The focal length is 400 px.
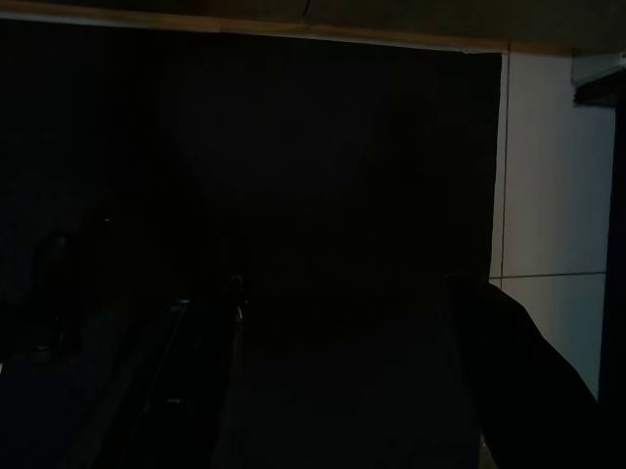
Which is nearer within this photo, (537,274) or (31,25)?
(31,25)

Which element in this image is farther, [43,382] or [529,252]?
[529,252]

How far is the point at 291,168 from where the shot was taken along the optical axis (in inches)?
24.85

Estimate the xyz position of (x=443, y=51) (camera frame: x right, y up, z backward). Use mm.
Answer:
(219, 297, -660)

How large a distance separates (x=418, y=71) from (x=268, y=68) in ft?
0.809

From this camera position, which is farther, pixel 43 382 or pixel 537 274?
pixel 537 274

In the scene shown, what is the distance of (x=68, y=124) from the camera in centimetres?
58.0

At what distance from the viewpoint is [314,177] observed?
0.638 metres

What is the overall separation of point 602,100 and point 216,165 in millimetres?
670

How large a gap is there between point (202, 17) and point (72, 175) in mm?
300

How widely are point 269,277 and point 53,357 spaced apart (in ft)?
1.096

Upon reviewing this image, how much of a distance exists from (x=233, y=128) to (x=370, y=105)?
0.224 m

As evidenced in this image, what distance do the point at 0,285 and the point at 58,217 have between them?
0.400 feet

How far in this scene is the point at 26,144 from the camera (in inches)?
22.52

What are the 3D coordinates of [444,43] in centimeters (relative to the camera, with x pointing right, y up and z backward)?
(21.3, 30.0, -63.7)

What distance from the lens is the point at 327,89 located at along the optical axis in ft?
2.070

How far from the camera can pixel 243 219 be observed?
623mm

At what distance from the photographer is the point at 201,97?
23.75 inches

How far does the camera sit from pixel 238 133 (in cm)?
61.5

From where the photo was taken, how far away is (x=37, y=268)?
57.4 cm

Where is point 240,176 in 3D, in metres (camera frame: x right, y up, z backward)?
(-0.113, 0.082, -0.619)
